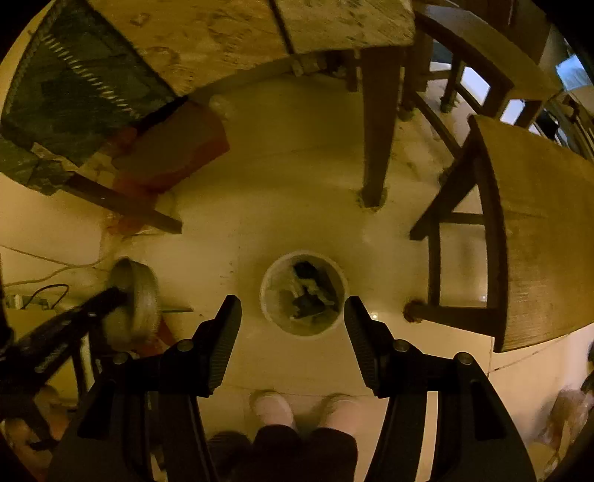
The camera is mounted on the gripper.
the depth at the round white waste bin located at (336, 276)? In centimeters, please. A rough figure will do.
Looks like 45cm.

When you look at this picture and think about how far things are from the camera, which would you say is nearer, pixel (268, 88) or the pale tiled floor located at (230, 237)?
The pale tiled floor located at (230, 237) is closer to the camera.

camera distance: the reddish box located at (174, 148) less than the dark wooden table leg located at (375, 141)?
No

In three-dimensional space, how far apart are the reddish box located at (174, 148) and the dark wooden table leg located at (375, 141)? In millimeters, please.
Roughly 621mm in a straight line.

